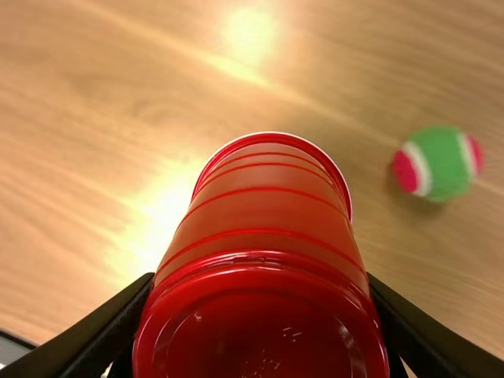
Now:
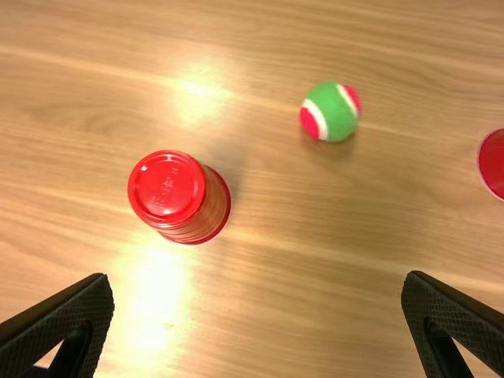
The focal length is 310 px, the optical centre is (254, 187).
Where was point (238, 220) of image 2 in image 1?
hidden
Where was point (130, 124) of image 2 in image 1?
[185, 118]
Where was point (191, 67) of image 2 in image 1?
[271, 57]
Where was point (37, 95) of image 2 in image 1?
[80, 60]
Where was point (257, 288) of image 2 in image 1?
hidden
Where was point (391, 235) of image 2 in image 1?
[457, 312]
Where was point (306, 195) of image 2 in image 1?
[373, 248]
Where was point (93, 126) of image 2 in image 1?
[141, 112]
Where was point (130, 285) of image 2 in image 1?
hidden
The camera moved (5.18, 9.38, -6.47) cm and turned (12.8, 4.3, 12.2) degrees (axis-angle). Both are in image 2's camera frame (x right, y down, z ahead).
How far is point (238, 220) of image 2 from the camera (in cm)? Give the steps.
Same point in image 1: hidden, so can't triangulate
Estimated depth ≈ 35.2 cm
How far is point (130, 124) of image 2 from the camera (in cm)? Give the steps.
Same point in image 1: (185, 118)
Lens distortion: small
With the camera's turn undone = (185, 118) rotated by (-12.8, -4.3, -12.2) degrees = (156, 206)
Parallax in y = 206 - 124 = 82 px
Pixels from centre = 206 - 187 = 19 px
Depth = (focal length * move down - pixels from centre * move ahead) / parallax = (310 * 9.38 - 19 * (-6.47)) / 82 = (2907.8 - (-122.93)) / 82 = 3030.73 / 82 = 37.0 cm
